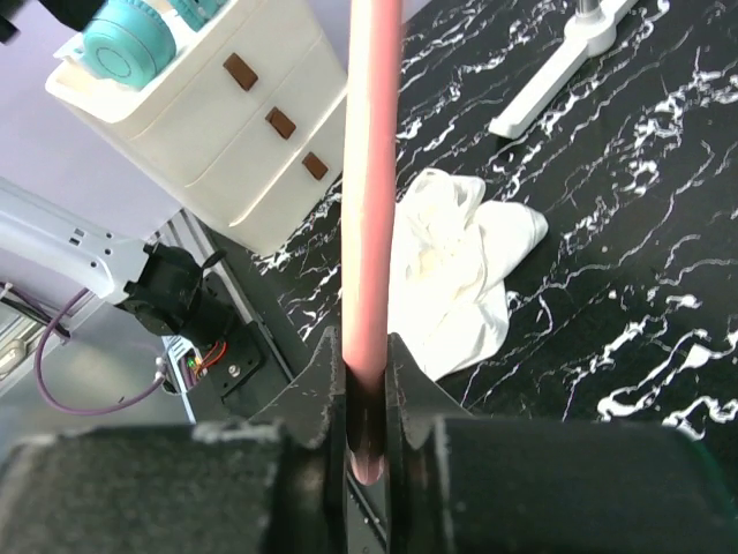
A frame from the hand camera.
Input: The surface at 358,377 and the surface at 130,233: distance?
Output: 0.794 m
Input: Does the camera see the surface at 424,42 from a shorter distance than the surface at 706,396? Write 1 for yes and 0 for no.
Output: 0
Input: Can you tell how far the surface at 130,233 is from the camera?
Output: 0.776 m
